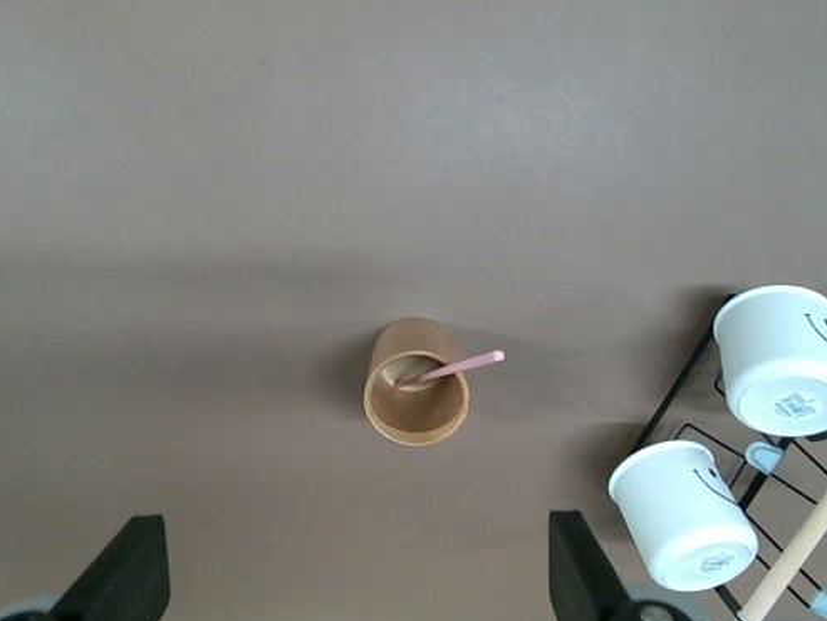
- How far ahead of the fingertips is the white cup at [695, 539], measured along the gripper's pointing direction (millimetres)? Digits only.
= 300
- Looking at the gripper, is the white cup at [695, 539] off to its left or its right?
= right
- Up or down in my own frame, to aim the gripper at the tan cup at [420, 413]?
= down
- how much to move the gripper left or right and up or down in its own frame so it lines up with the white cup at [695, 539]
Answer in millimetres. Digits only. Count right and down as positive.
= 233, 169
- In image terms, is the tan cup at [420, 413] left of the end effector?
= no
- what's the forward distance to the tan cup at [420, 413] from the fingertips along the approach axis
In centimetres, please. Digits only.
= 39.1
